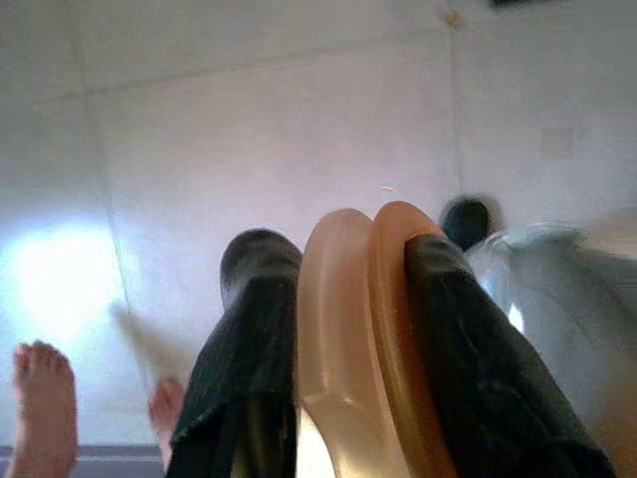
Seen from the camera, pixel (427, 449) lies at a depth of 6.1 cm.
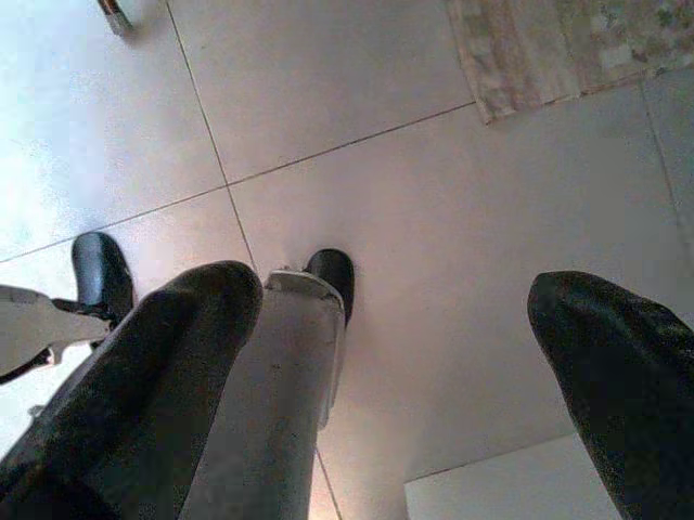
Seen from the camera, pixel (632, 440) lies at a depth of 6.9 cm.
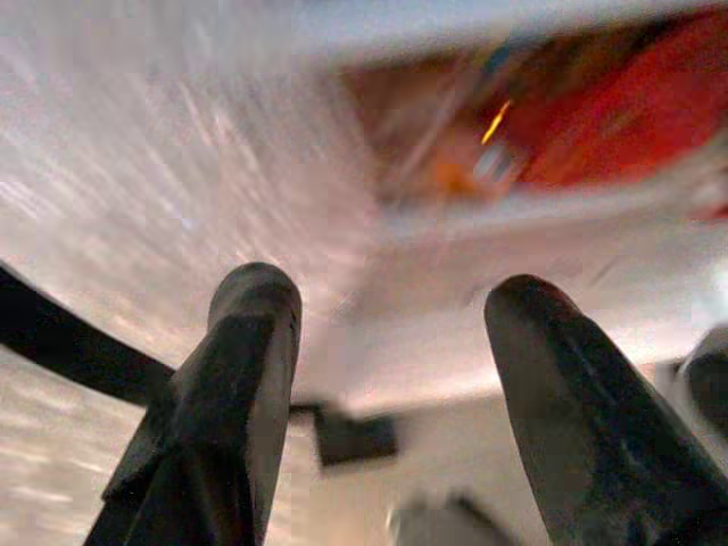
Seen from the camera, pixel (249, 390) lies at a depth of 6.1 cm.
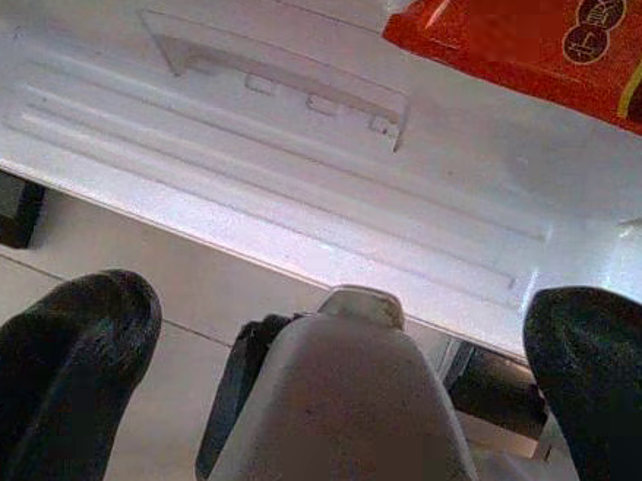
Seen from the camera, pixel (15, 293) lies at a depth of 59.7 cm.
